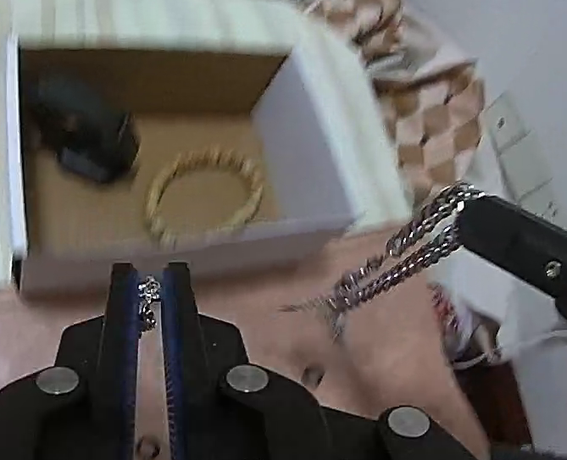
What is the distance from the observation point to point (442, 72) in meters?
0.804

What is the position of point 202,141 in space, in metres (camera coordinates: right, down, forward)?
(-0.054, -0.059, 0.341)

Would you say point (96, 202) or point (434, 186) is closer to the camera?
point (96, 202)

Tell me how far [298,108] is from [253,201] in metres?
0.066

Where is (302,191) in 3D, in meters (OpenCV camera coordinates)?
(0.012, -0.024, 0.328)

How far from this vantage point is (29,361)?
240mm

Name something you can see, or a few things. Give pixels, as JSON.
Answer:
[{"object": "silver chain", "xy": [396, 269]}, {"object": "box", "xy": [184, 252]}]

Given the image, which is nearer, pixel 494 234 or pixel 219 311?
pixel 494 234

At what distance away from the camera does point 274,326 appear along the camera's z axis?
1.035 feet

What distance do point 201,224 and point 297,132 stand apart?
83 millimetres

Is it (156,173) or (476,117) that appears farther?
(476,117)

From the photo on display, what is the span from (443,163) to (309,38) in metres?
0.434

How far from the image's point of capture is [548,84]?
2.529 ft

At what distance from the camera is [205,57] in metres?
0.294

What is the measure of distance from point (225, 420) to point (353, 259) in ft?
0.959

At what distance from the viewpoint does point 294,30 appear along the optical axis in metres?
0.417

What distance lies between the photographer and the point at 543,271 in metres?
0.145

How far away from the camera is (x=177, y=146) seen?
33.1 cm
